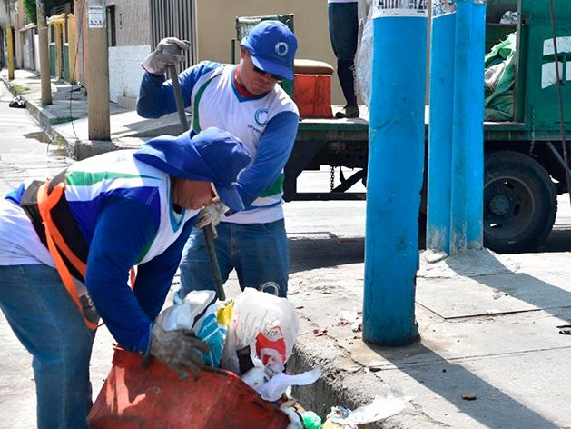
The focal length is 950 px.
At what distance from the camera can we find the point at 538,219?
8232 mm

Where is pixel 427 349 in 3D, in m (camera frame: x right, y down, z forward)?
(0.72, 0.69, 4.83)

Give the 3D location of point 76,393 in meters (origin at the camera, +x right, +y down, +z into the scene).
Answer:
(-0.80, 0.68, 3.66)

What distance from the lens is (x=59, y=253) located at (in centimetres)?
352

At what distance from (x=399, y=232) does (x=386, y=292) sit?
1.04 feet

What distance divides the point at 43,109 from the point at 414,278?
20408mm

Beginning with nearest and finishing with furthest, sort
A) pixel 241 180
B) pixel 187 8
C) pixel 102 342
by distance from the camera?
pixel 241 180, pixel 102 342, pixel 187 8

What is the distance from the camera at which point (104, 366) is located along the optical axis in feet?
17.9

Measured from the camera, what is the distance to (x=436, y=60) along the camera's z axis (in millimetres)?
6837

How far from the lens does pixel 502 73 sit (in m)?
8.43

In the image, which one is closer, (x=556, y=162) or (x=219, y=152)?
(x=219, y=152)

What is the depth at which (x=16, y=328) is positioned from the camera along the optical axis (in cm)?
367

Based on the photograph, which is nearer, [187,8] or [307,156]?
[307,156]

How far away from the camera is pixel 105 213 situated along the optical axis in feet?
10.9

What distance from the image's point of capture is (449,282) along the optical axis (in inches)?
247

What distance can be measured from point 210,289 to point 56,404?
1.23 metres

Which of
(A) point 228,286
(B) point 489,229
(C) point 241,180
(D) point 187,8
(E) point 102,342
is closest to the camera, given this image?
(C) point 241,180

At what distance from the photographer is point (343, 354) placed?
4.75 metres

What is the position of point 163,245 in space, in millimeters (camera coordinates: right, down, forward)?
(-462, 119, 3603)

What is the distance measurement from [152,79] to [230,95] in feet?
1.49

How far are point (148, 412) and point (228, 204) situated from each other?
0.82m

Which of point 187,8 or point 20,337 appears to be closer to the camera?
point 20,337

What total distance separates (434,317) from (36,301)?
8.49ft
